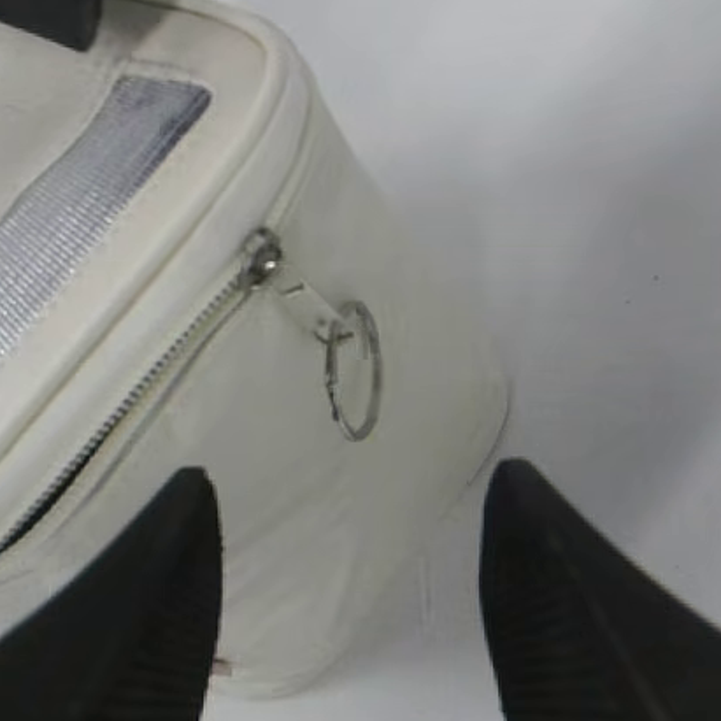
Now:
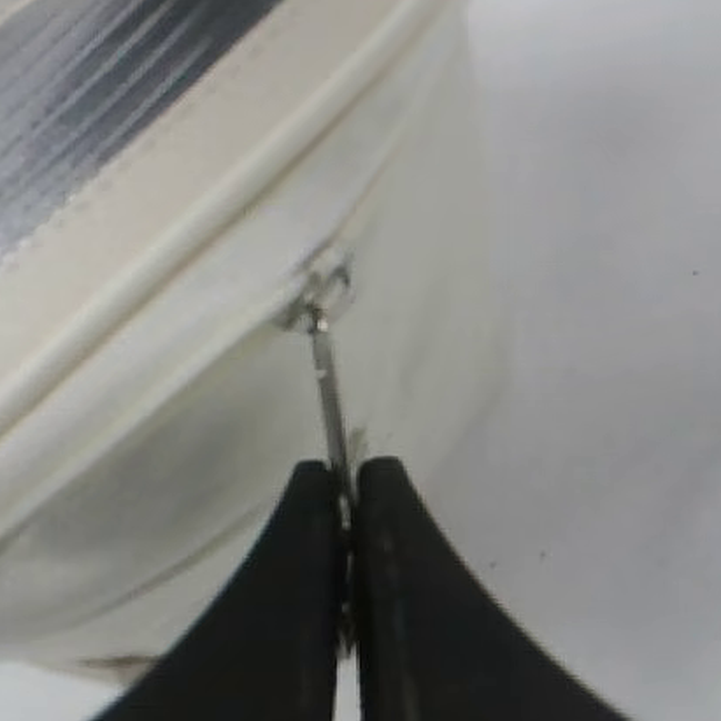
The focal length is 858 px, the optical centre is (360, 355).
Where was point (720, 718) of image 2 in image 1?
hidden
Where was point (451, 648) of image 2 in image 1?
on the gripper
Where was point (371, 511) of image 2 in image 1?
on the gripper
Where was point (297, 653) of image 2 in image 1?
on the gripper
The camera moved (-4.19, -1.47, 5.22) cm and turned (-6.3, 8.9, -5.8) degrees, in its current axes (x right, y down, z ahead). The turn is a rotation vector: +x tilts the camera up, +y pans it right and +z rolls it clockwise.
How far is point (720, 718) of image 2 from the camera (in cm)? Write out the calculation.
Match in image 1: hidden, so can't triangulate
Estimated depth ≈ 17.3 cm
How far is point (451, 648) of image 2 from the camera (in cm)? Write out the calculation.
Match in image 1: it moves with the camera, so can't triangulate
Estimated depth ≈ 7.5 cm
